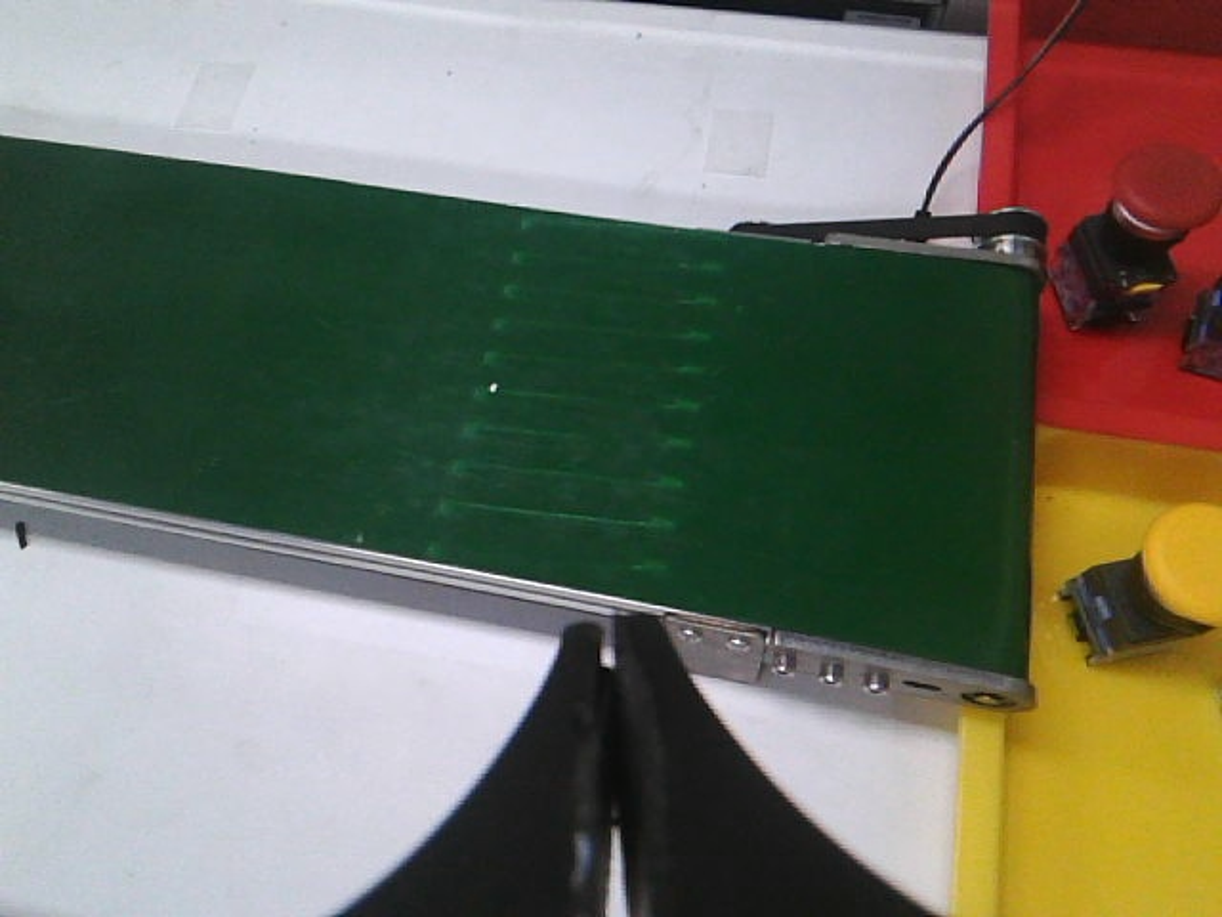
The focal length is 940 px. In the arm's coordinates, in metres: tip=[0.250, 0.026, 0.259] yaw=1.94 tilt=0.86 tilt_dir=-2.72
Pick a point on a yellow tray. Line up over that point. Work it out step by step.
Yellow tray: at (1089, 791)
Spot straight below the gripper: (670, 862)
Offset right in the image ≈ 0.145 m
Offset up in the image ≈ 0.021 m
Image right, in the arm's axes = (cos(yaw), sin(yaw)) = (cos(1.94), sin(1.94)) = (-0.361, 0.933)
Image up, in the arm's axes = (-sin(yaw), cos(yaw)) = (-0.933, -0.361)
Move = offset right × image right + offset up × image up = 0.145 × (-0.361, 0.933) + 0.021 × (-0.933, -0.361) = (-0.072, 0.128) m
Target = tip + move = (0.250, 0.026) + (-0.072, 0.128) = (0.178, 0.154) m
Distance to move = √((-0.072)² + 0.128²) = 0.147 m
Lined up before the move (within 0.02 m)? 0.147 ≥ 0.02, so no
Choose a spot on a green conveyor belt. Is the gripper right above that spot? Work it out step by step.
Green conveyor belt: at (760, 430)
Spot straight below the gripper: (670, 862)
Offset right in the image ≈ 0.038 m
Offset up in the image ≈ 0.128 m
Image right, in the arm's axes = (cos(yaw), sin(yaw)) = (cos(1.94), sin(1.94)) = (-0.361, 0.933)
Image up, in the arm's axes = (-sin(yaw), cos(yaw)) = (-0.933, -0.361)
Move = offset right × image right + offset up × image up = 0.038 × (-0.361, 0.933) + 0.128 × (-0.933, -0.361) = (-0.133, -0.011) m
Target = tip + move = (0.250, 0.026) + (-0.133, -0.011) = (0.117, 0.015) m
Distance to move = √((-0.133)² + (-0.011)²) = 0.133 m
Lined up (within 0.02 m)? 0.133 ≥ 0.02, so no
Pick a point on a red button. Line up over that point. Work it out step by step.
Red button: at (1165, 186)
Spot straight below the gripper: (670, 862)
Offset right in the image ≈ 0.189 m
Offset up in the image ≈ 0.214 m
Image right, in the arm's axes = (cos(yaw), sin(yaw)) = (cos(1.94), sin(1.94)) = (-0.361, 0.933)
Image up, in the arm's axes = (-sin(yaw), cos(yaw)) = (-0.933, -0.361)
Move = offset right × image right + offset up × image up = 0.189 × (-0.361, 0.933) + 0.214 × (-0.933, -0.361) = (-0.268, 0.099) m
Target = tip + move = (0.250, 0.026) + (-0.268, 0.099) = (-0.018, 0.125) m
Distance to move = √((-0.268)² + 0.099²) = 0.286 m
Lined up before the move (within 0.02 m)? 0.286 ≥ 0.02, so no
